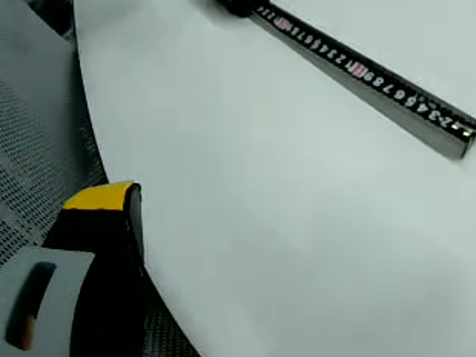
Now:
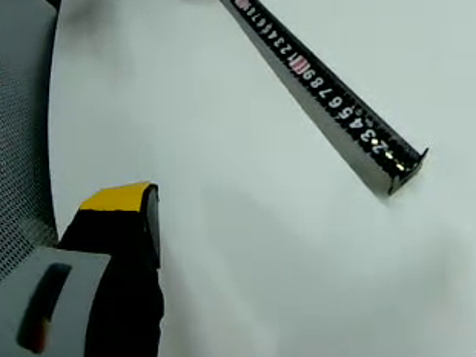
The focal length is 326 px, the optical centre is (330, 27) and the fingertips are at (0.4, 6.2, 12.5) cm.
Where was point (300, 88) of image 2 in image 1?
[364, 89]
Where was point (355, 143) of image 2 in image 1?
[426, 123]
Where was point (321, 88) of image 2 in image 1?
[383, 85]
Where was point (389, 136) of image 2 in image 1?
[451, 112]
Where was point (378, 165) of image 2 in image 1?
[451, 135]
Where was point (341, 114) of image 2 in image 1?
[407, 103]
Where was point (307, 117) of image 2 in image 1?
[375, 111]
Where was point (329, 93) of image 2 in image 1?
[391, 88]
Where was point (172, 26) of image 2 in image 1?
[217, 50]
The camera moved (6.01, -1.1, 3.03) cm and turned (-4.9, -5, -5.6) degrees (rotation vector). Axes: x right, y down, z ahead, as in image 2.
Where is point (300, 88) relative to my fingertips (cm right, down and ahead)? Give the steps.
Same point in image 1: (364, 89)
Lens distortion: small
Corrected for the turn = (364, 89) rotated by (4.9, 5, 5.6) degrees = (388, 65)
Shift in x = 388 - 300 = 88 px
Pixels from centre = 388 - 330 = 58 px
Depth = (focal length * move right - pixels from centre * move ahead) / shift = (326 * 6.01 - 58 * 3.03) / 88 = (1959.26 - 175.74) / 88 = 1783.52 / 88 = 20.3 cm
Right of the camera = (x - centre x) * depth / focal length = (300 - 330) * 20.3 / 326 = -1.9 cm
Down from the camera = (y - centre y) * depth / focal length = (88 - 27) * 20.3 / 326 = 3.8 cm
Offset = (right, down, depth) - fingertips = (-1.9, 3.8, 20.3) - (0.4, 6.2, 12.5) = (-2.3, -2.4, 7.8) cm
Between the fingers? no
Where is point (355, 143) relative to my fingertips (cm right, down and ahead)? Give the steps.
Same point in image 1: (426, 123)
Lens distortion: small
Corrected for the turn = (426, 123) rotated by (4.9, 5, 5.6) degrees = (447, 106)
Shift in x = 447 - 355 = 92 px
Pixels from centre = 447 - 330 = 117 px
Depth = (focal length * move right - pixels from centre * move ahead) / shift = (326 * 6.01 - 117 * 3.03) / 92 = (1959.26 - 354.51) / 92 = 1604.75 / 92 = 17.4 cm
Right of the camera ~ 1.4 cm
Down from the camera ~ 6.5 cm
Offset = (right, down, depth) - fingertips = (1.4, 6.5, 17.4) - (0.4, 6.2, 12.5) = (1.0, 0.3, 4.9) cm
Between the fingers? no
